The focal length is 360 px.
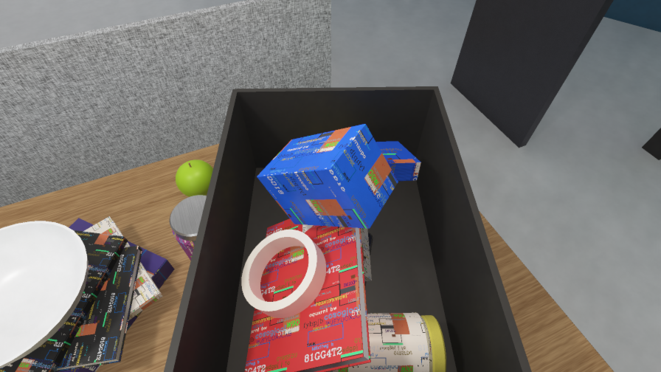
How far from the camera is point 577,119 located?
194.5 cm

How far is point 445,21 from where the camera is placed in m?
2.605

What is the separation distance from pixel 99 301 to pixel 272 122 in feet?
1.095

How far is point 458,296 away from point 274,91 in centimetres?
36.9

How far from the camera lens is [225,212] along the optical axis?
44.9 centimetres

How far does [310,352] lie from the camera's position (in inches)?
13.56

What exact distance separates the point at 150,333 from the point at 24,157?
694 millimetres

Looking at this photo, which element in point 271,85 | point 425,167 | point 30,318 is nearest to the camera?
point 30,318

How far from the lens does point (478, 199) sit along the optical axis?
161.7cm

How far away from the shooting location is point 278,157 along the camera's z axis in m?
0.414

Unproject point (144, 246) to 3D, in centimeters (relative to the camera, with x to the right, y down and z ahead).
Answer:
(-28.7, 9.3, 55.4)

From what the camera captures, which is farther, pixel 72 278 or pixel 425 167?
pixel 425 167

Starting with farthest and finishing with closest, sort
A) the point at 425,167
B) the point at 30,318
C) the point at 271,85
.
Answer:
the point at 271,85 > the point at 425,167 > the point at 30,318

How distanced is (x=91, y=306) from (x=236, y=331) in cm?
17.7

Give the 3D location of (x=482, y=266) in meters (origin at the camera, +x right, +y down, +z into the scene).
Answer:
(0.155, 0.082, 0.366)

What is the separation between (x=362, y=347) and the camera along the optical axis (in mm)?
320

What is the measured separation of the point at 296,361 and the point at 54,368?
10.85 inches

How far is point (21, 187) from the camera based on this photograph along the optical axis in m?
0.925

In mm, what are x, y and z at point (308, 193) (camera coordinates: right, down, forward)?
(-22, 8, 369)

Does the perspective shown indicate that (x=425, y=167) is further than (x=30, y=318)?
Yes

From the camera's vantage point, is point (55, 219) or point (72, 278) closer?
point (72, 278)

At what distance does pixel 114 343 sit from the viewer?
0.412 m

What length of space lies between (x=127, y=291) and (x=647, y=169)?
2.203 m
